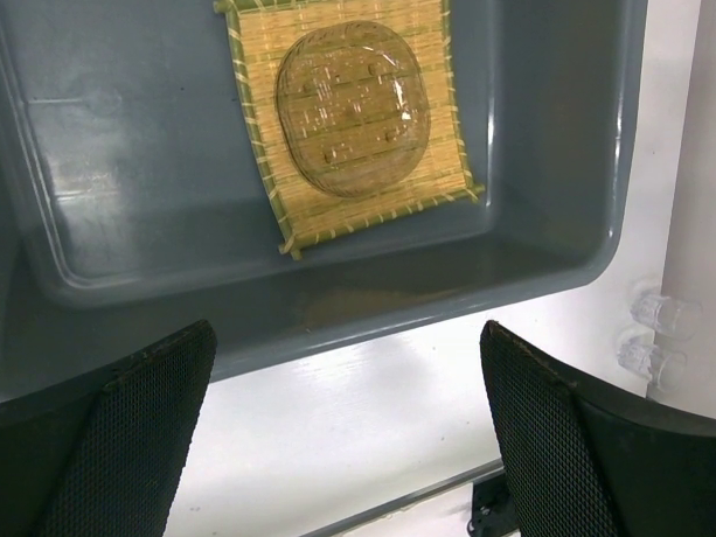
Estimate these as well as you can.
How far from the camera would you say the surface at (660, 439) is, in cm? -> About 5.7cm from the camera.
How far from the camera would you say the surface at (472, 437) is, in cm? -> About 60.4cm from the camera.
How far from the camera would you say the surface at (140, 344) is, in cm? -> About 30.7cm from the camera.
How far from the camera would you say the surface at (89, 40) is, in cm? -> About 34.1cm from the camera.
